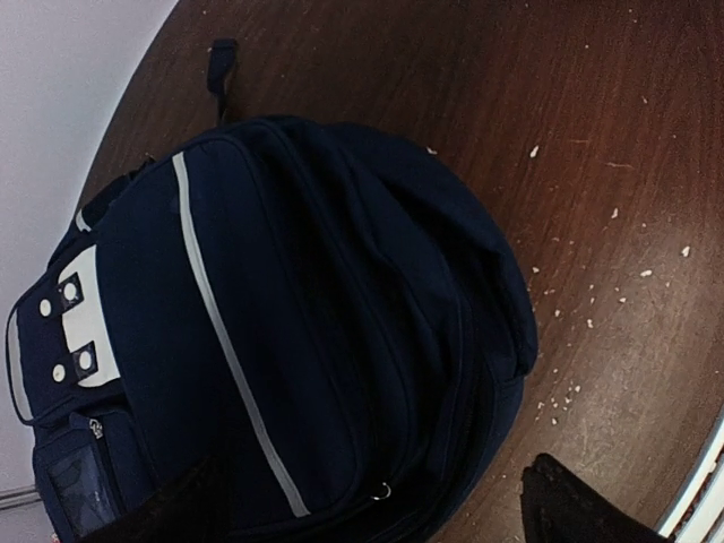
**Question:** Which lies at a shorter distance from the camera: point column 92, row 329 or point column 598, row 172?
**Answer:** Point column 598, row 172

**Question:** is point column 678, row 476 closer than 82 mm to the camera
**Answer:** No

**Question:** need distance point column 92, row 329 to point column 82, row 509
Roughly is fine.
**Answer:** 154 mm

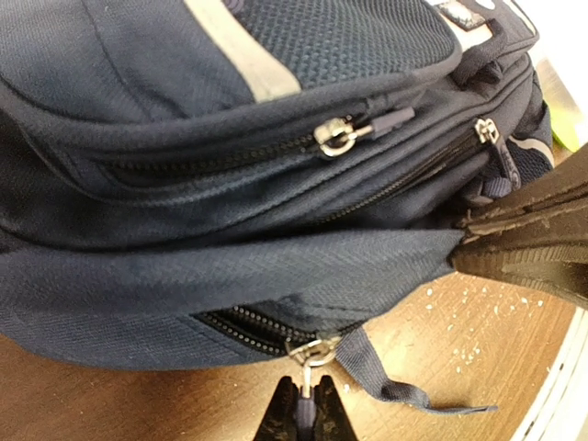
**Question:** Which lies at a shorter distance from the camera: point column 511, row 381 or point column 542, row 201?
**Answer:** Point column 542, row 201

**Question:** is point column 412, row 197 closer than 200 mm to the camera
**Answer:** Yes

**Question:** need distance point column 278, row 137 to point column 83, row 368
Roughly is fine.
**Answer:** 142 mm

